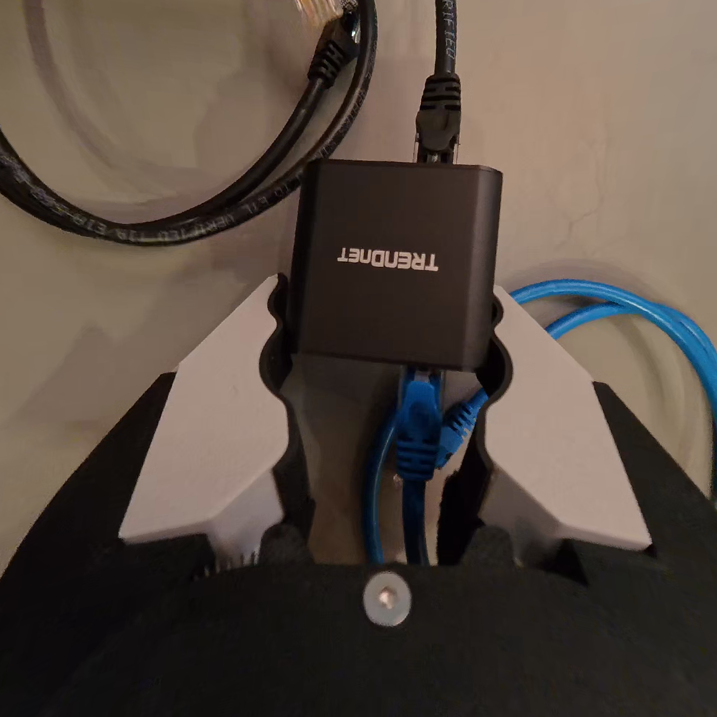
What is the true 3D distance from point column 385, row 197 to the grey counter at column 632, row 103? 5.4 inches
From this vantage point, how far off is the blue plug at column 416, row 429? 4.0 inches
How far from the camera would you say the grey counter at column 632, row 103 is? 5.9 inches
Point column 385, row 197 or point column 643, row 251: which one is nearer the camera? point column 385, row 197
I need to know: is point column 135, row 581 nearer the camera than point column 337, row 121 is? yes
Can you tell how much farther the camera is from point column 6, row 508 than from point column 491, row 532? 3.7 inches
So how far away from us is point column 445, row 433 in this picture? 5.8 inches
